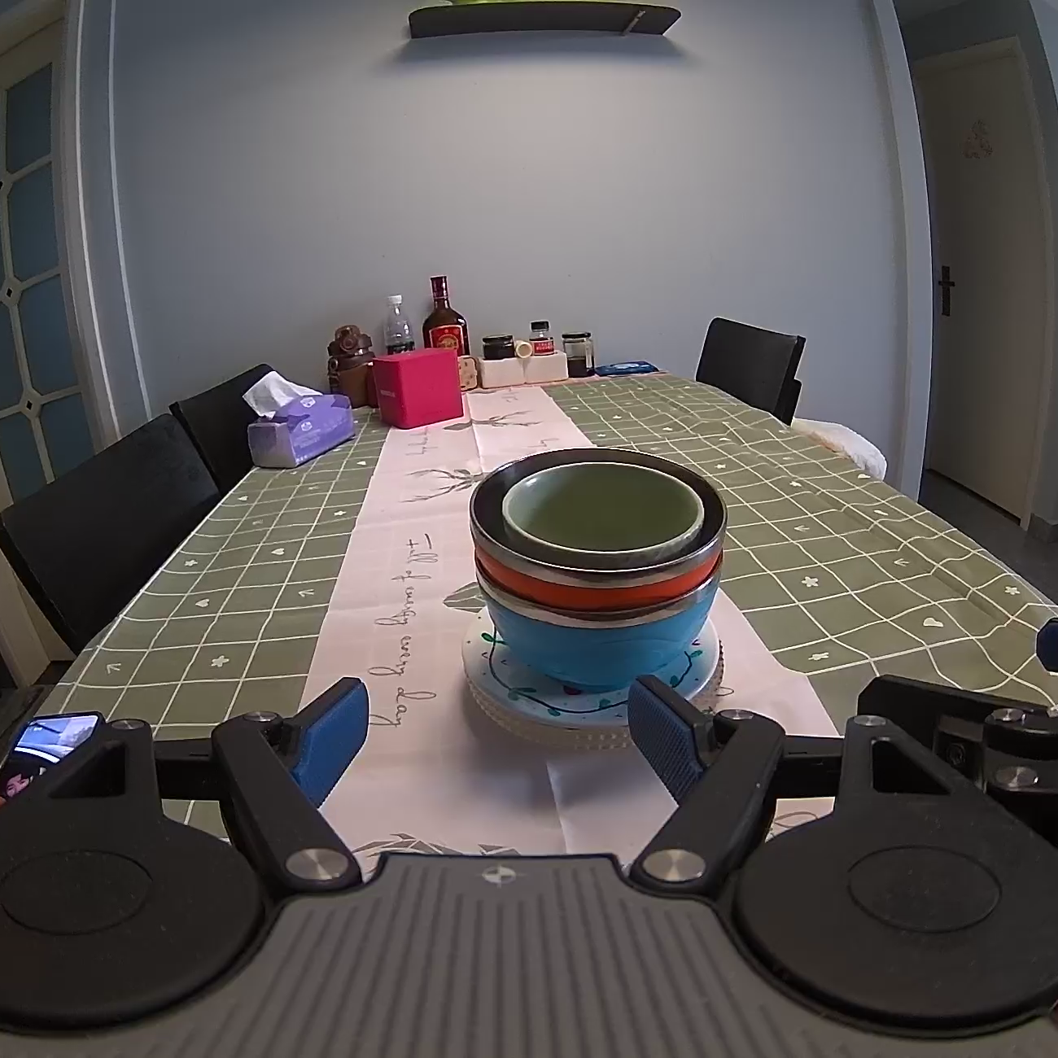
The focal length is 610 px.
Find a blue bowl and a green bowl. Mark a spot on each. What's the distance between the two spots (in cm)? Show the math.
Blue bowl: pixel (597, 644), depth ~ 27.3 cm
Green bowl: pixel (601, 509), depth ~ 32.0 cm
Gap in the image plane ~ 6.5 cm
Depth gap = 32.0 - 27.3 = 4.7 cm
Distance = sqrt(gap in the image plane**2 + depth gap**2) = sqrt(6.5**2 + 4.7**2) = 8.0 cm
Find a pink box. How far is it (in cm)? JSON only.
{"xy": [418, 387], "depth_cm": 98.4}
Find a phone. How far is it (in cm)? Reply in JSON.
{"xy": [56, 733], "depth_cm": 31.0}
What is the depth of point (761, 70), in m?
1.080
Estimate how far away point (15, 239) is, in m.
1.194
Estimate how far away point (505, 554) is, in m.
0.277
